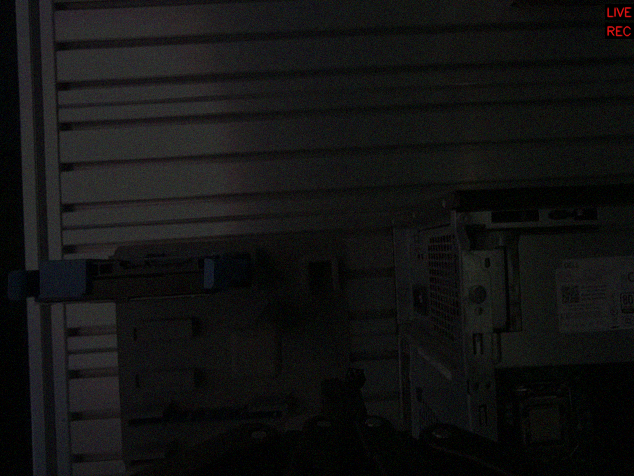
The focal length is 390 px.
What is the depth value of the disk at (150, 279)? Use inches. 8.7 in
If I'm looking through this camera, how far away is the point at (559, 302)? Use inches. 8.8 in
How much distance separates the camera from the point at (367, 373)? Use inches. 14.8 in
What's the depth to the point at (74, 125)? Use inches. 14.9 in
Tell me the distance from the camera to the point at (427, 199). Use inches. 15.1 in
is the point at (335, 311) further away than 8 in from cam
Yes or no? yes
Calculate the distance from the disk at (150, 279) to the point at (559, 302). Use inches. 9.2 in
